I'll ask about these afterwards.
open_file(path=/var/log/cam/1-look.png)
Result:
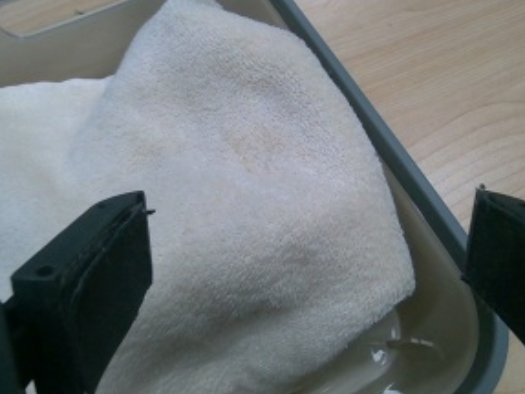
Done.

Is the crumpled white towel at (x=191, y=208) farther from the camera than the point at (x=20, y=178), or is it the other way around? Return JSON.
{"value": "point at (x=20, y=178)"}
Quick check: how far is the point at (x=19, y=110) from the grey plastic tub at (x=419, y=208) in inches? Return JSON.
{"value_in": 8}
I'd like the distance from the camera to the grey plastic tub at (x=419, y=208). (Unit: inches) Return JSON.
{"value_in": 6}
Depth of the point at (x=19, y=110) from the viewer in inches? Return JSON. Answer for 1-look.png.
{"value_in": 9}
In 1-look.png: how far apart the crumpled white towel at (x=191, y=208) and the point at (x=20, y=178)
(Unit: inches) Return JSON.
{"value_in": 4}
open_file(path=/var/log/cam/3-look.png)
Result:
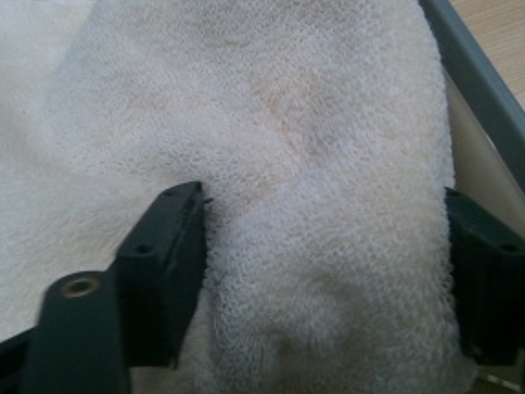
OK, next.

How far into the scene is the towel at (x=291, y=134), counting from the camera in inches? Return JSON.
{"value_in": 4}
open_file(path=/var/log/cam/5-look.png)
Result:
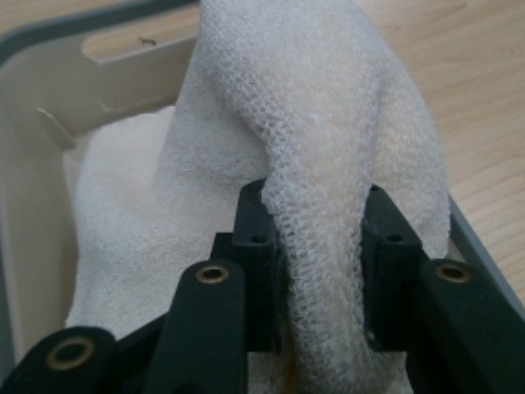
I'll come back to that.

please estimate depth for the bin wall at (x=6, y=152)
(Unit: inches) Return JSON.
{"value_in": 8}
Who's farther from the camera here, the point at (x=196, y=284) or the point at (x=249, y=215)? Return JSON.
{"value": "point at (x=249, y=215)"}
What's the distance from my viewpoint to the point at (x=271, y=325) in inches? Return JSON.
{"value_in": 3}
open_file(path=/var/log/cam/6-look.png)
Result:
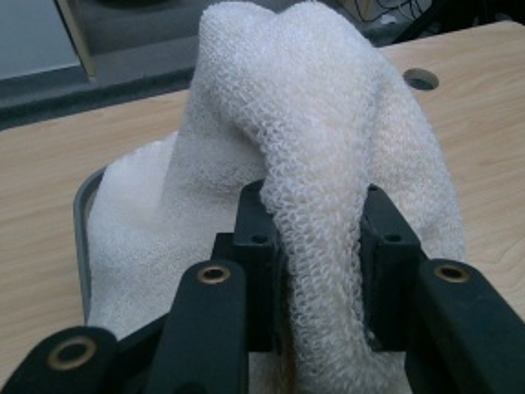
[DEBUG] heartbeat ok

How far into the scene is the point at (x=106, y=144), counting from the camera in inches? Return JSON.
{"value_in": 18}
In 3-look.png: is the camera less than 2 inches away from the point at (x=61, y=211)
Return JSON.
{"value": false}
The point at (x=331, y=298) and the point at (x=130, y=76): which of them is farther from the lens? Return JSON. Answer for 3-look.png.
{"value": "point at (x=130, y=76)"}
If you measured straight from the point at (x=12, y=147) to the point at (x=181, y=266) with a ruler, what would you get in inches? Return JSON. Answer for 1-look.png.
{"value_in": 5}
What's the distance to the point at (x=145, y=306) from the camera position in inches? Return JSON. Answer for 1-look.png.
{"value_in": 5}
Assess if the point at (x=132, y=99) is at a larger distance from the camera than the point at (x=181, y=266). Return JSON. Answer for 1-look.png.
{"value": true}
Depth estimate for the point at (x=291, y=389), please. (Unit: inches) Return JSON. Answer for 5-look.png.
{"value_in": 4}
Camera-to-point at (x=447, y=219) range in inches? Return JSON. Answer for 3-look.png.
{"value_in": 3}
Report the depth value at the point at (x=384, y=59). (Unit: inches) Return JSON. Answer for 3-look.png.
{"value_in": 3}
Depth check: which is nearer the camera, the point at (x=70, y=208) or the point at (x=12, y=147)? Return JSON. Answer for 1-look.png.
{"value": "point at (x=70, y=208)"}
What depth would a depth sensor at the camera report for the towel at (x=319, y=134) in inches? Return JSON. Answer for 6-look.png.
{"value_in": 4}
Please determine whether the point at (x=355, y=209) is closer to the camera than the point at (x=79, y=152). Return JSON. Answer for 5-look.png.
{"value": true}
